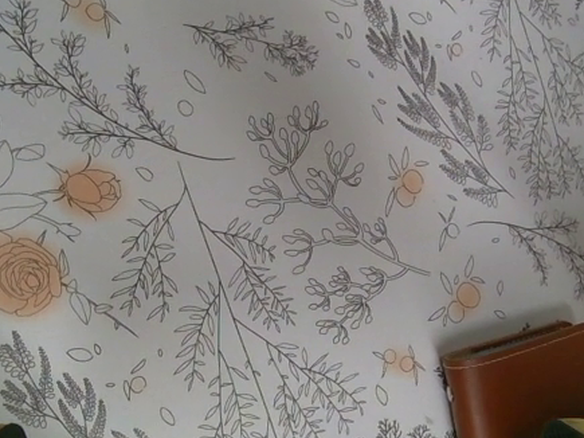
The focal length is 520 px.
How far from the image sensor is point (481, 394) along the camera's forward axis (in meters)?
0.213

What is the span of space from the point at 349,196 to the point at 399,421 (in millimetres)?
98

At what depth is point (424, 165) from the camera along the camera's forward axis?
0.780ft

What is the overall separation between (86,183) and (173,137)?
0.121 feet

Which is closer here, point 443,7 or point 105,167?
point 105,167

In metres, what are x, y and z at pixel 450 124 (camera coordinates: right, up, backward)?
(0.072, 0.043, -0.244)

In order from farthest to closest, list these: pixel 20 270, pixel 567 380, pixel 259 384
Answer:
pixel 567 380, pixel 259 384, pixel 20 270

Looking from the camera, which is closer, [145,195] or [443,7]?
[145,195]

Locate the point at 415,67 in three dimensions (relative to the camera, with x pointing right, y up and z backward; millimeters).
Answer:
(55, 67, -241)

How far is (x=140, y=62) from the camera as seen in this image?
20.1 cm

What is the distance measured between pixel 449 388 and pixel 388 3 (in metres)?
0.172

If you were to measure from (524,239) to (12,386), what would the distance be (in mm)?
227

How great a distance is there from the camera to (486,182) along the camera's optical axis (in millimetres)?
248

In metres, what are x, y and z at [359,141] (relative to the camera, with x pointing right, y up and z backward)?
(0.029, 0.033, -0.228)

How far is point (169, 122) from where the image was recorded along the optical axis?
203 mm

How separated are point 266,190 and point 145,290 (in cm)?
6.2

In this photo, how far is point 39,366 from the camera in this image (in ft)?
0.584

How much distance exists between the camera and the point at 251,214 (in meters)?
0.209

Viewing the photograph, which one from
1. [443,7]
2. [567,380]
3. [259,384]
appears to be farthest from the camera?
[443,7]

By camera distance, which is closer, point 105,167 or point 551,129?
point 105,167

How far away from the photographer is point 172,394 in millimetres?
191

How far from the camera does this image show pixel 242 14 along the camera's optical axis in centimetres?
21.7
